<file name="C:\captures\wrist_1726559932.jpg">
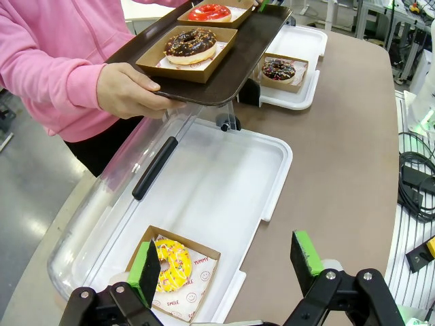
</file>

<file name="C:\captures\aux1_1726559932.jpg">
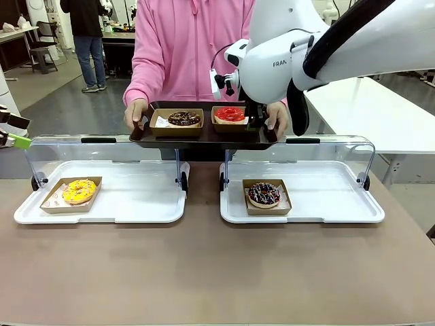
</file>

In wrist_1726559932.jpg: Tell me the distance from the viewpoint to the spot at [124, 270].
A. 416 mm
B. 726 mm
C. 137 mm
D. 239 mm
A
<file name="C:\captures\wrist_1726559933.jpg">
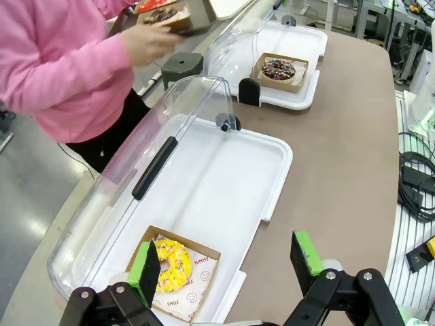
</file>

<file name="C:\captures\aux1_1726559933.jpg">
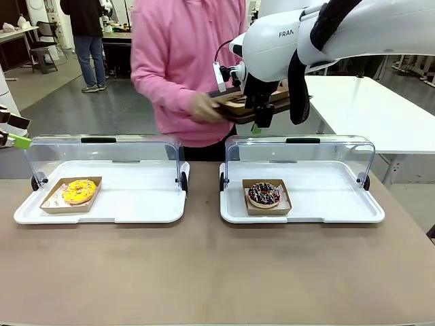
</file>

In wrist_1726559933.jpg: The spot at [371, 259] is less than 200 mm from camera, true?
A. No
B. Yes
A
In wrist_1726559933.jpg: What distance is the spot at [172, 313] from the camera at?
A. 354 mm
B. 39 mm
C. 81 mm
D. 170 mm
A
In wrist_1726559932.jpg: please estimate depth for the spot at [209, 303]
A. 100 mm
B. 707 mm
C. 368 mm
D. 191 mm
C
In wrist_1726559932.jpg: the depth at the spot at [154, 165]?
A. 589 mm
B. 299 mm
B
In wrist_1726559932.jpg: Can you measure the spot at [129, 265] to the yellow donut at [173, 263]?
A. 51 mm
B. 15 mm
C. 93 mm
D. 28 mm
C
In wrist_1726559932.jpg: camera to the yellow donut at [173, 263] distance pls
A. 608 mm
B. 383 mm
B
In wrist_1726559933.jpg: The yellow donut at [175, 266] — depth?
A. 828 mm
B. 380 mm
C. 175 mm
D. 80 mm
B
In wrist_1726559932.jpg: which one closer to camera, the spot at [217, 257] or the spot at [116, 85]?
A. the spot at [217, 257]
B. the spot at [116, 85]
B
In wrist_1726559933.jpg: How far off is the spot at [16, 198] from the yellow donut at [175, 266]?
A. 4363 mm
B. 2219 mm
B
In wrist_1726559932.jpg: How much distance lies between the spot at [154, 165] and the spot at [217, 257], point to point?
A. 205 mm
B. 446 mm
A
